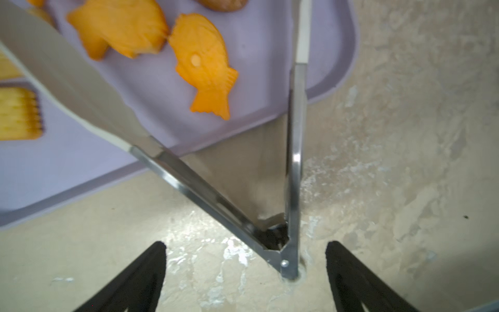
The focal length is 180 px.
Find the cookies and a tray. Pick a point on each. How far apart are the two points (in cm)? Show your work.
Cookies: pixel (202, 61), depth ≈ 11.2 cm
Tray: pixel (256, 53), depth ≈ 12.9 cm
Offset across the image ≈ 3.8 cm
Depth offset = 12.9 - 11.2 = 1.7 cm
Total distance = √(offset across the image² + depth offset²) = √(3.8² + 1.7²) = 4.2 cm
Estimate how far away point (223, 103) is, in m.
0.121
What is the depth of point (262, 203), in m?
0.146
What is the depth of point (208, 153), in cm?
13.9
